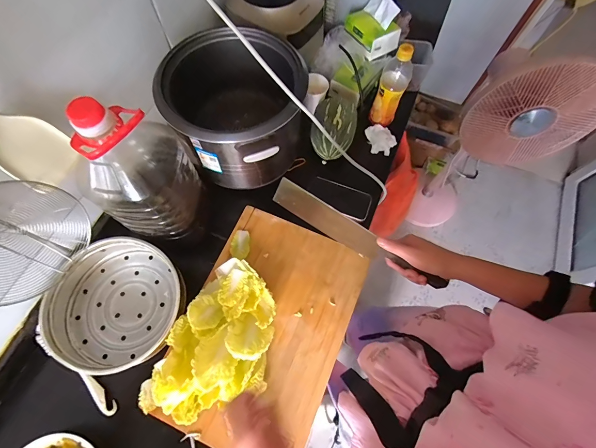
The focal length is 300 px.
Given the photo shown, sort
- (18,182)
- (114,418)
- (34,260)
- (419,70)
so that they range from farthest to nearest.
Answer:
(419,70) → (114,418) → (34,260) → (18,182)

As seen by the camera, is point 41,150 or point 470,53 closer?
point 41,150

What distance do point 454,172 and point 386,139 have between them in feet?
3.339

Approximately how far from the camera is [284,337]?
570 mm

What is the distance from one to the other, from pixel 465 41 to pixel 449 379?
1379mm

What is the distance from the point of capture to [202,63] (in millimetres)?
640

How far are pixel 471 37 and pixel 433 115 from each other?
31.7 centimetres

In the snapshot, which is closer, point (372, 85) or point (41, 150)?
point (41, 150)

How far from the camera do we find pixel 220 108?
72.4 cm

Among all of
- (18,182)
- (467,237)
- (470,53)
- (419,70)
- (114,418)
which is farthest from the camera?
(467,237)

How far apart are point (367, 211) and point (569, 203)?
1236mm

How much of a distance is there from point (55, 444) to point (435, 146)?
155.8 cm

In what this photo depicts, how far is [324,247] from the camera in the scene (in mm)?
650

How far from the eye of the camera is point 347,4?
2.573 feet

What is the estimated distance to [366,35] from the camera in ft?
2.377

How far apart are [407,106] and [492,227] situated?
2.972 feet

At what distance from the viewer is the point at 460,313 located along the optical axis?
467 mm

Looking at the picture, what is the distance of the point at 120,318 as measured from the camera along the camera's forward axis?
0.599 meters

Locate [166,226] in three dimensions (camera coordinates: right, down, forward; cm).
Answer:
(-23.6, 0.4, 53.6)

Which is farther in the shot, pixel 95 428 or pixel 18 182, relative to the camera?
pixel 95 428

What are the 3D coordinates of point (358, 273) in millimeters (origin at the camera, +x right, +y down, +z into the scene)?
(127, 103, 627)

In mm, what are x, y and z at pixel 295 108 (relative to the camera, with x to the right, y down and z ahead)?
(-5, -203, 530)

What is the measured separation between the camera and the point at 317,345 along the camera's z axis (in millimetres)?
572
